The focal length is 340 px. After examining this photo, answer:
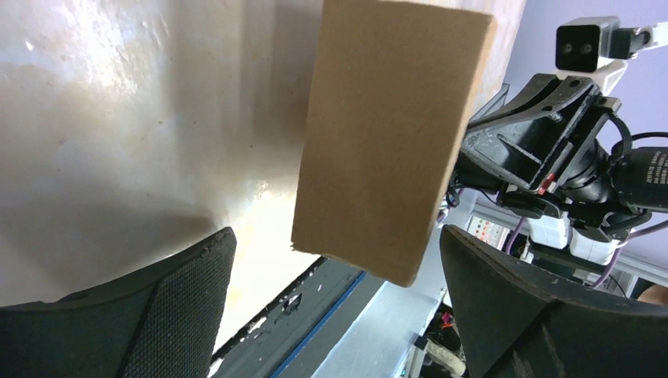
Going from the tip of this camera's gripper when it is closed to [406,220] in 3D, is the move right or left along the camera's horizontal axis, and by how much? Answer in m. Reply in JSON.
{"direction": "right", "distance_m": 0.024}

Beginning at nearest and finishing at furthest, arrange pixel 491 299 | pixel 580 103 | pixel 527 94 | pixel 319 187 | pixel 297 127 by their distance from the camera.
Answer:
pixel 491 299 → pixel 319 187 → pixel 297 127 → pixel 580 103 → pixel 527 94

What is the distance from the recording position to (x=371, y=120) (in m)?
0.12

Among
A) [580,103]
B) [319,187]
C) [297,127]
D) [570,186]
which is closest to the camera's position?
[319,187]

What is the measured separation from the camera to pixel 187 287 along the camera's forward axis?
9.7cm

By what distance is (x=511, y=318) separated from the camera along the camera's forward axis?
86 mm

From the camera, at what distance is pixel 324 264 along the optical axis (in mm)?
256

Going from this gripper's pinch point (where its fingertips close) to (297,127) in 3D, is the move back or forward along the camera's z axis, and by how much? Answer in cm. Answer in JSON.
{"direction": "forward", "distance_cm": 2.6}

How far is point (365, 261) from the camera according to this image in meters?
0.13

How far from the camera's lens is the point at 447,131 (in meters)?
0.11

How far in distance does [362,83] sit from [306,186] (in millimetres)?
44

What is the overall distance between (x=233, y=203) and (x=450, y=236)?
0.314 feet

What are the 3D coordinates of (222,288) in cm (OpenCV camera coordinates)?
(-4.4, 3.7, 12.7)

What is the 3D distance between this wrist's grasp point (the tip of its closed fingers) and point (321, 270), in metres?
0.11

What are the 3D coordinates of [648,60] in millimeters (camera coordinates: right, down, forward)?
(497, -207, 542)

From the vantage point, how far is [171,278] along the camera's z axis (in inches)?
3.46

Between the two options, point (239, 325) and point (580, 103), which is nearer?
point (239, 325)

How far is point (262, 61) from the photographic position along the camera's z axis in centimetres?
14.2

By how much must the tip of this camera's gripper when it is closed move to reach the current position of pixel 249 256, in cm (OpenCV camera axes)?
(-4.7, 1.6, 3.0)

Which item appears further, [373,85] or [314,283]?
[314,283]

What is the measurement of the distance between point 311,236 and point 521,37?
2.171 ft

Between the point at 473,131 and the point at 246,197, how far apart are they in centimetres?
18.8

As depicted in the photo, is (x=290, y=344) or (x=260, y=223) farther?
(x=290, y=344)

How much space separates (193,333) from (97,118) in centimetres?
6.9

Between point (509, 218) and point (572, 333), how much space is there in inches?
33.00

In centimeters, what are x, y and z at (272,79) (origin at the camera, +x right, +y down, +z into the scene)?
(-2.9, -4.9, 15.0)

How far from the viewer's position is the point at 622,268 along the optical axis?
0.73m
